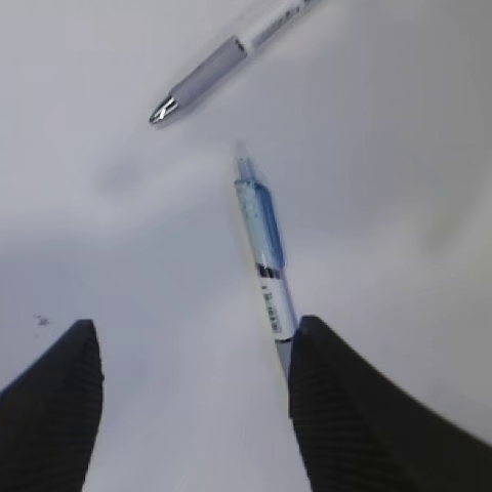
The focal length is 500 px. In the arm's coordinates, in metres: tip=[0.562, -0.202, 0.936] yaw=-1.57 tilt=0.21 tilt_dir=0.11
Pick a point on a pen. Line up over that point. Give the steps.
Pen: pixel (275, 15)
Spot straight below the gripper: (194, 216)
Gap right in the picture ≈ 0.037 m
Gap up in the picture ≈ 0.095 m
Picture right, in the arm's axes = (cos(yaw), sin(yaw)) = (cos(-1.57), sin(-1.57)) = (0.001, -1.000)
Picture up, in the arm's axes = (-sin(yaw), cos(yaw)) = (1.000, 0.001)
Move = gap right × picture right + gap up × picture up = 0.037 × (0.001, -1.000) + 0.095 × (1.000, 0.001) = (0.095, -0.037) m
Target = tip + move = (0.562, -0.202) + (0.095, -0.037) = (0.657, -0.239) m
Distance to move = √(0.095² + (-0.037)²) = 0.102 m
Lined up to begin with (within 0.02 m)? 0.102 ≥ 0.02, so no
